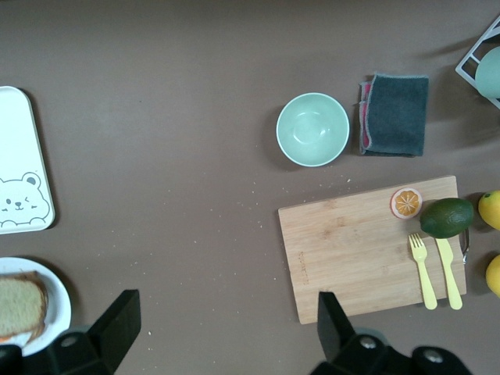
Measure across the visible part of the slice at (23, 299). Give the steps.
Real span ≈ 11.0 cm
Opposite edges: (23, 273), (23, 332)
Apparent span = 332 - 273 = 59 px
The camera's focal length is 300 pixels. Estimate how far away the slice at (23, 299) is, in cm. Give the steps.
Depth = focal length · real span / apparent span = 300 · 11.0 / 59 = 55.9 cm
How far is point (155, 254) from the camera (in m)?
0.592
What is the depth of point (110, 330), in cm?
11.7
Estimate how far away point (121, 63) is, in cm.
53.6
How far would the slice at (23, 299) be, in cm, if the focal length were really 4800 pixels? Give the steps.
Depth = focal length · real span / apparent span = 4800 · 11.0 / 59 = 894.9 cm
